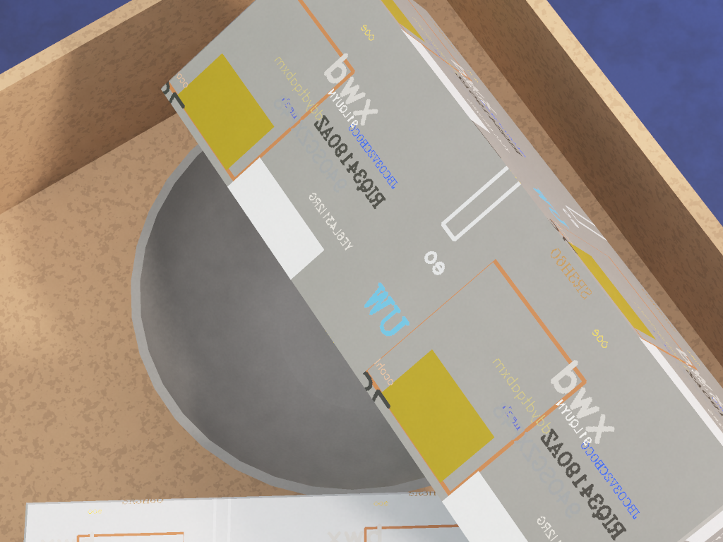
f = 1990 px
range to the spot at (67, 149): 69.4 centimeters
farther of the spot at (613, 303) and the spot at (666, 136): the spot at (666, 136)
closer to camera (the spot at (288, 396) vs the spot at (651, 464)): the spot at (651, 464)
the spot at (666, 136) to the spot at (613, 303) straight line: 19.9 centimeters
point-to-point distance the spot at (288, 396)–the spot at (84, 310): 8.0 centimeters
